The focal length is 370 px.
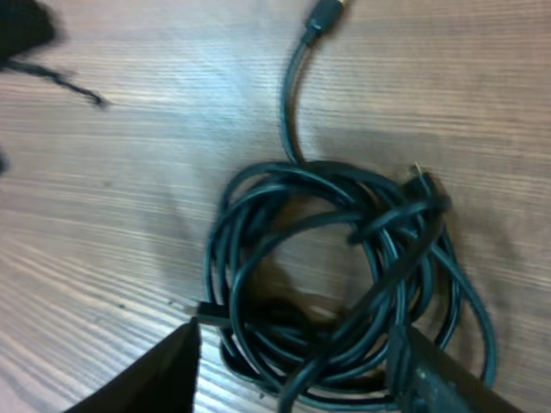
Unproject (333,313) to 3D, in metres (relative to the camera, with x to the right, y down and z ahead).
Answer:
(0.032, 0.058, 0.199)

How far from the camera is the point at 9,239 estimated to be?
325mm

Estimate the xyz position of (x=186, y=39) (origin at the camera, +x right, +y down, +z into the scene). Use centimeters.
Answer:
(-6.0, -11.3, 25.4)

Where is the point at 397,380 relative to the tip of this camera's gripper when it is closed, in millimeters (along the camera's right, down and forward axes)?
(24, 8, -5)

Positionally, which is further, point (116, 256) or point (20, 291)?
point (20, 291)

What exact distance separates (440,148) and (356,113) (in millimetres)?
48

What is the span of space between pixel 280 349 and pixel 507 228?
0.126m

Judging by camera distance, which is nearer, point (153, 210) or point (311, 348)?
point (311, 348)

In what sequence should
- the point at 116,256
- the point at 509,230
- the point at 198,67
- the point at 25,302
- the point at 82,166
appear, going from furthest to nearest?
the point at 25,302 > the point at 82,166 > the point at 116,256 > the point at 198,67 > the point at 509,230

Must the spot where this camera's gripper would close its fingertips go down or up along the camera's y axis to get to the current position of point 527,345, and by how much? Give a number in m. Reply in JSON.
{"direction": "down", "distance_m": 0.028}

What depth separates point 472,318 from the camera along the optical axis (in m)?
0.169

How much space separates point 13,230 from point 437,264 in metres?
0.333

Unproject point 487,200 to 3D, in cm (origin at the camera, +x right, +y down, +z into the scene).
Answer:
(10.0, -0.3, 16.9)

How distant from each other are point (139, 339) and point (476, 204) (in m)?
0.226

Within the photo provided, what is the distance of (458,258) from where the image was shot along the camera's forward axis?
0.174m

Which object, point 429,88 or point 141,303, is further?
point 141,303

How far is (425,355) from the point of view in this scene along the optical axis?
0.241ft

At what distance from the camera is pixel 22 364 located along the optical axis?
311 mm

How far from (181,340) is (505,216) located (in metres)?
0.154

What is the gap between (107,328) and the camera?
10.69 inches

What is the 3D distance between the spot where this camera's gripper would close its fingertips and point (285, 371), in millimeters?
111

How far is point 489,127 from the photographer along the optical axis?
17.0cm

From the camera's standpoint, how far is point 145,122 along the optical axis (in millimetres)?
266

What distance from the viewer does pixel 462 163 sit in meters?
0.175

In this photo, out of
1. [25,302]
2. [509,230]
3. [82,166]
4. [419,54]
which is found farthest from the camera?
[25,302]

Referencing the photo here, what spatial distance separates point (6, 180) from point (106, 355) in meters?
0.180

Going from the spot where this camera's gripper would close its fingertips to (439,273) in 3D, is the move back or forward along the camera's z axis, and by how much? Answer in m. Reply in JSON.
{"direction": "forward", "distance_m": 0.081}
